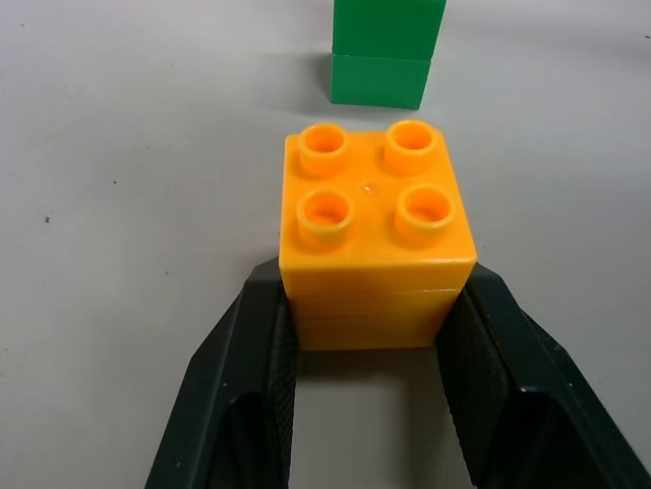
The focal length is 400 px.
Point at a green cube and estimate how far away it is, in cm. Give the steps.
Pixel: (364, 80)
Endpoints: (332, 78), (424, 85)
Size in the image = √((424 - 332)² + (85 - 78)²) = 92 px
Real size ≈ 3.0 cm
Distance = focal length · real size / size in the image = 400 · 3.0 / 92 = 13.0 cm
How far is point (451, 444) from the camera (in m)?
0.078
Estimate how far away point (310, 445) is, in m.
0.076
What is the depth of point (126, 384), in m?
0.084
